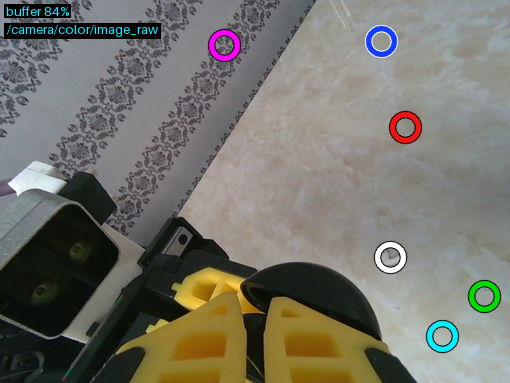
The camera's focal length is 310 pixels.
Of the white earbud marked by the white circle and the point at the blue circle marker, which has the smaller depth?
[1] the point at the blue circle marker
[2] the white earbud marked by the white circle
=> 2
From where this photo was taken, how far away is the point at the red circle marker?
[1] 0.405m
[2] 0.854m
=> 1
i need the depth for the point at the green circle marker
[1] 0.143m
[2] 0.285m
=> 2
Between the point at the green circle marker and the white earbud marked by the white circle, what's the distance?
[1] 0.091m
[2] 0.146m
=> 1
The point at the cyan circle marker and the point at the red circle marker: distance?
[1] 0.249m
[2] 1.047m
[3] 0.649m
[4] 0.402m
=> 1
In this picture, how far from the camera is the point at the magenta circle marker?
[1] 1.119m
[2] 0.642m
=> 2
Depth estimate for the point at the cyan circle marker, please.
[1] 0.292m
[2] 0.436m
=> 1
